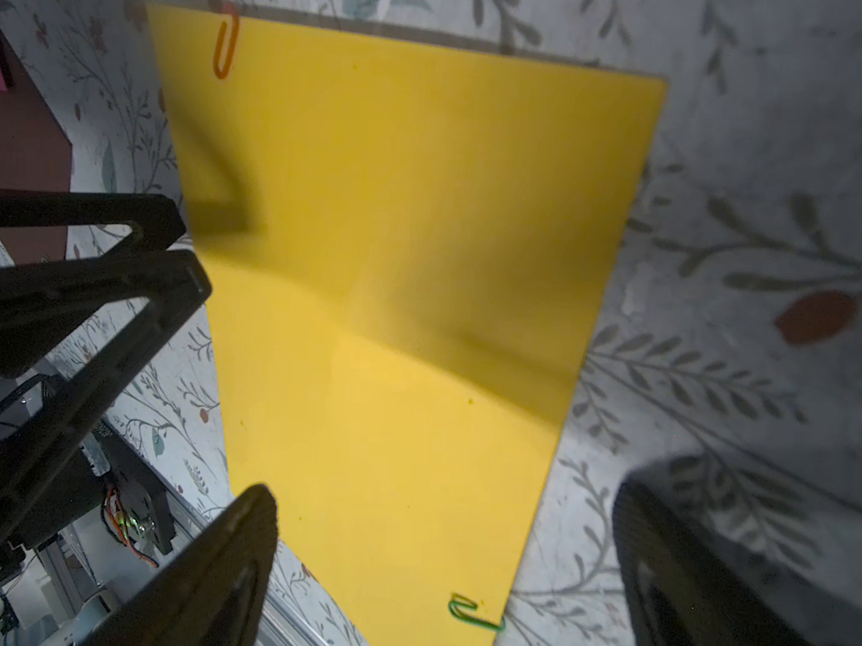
Prompt: In this wrist photo, which way must the orange clip at (x=228, y=5) be shifted sideways to sit at the horizontal centre?
Response: right

Prompt: Compared with the yellow document, is the gripper farther left? True or false?
Response: false

Prompt: What vertical direction in the picture is the orange clip at (x=228, y=5) from the yellow document, up or down?
Response: up

Prompt: Is the green clip at (x=464, y=605) located at a straight-line distance greater than 4 cm from the gripper's fingertips? True or false?
Response: true

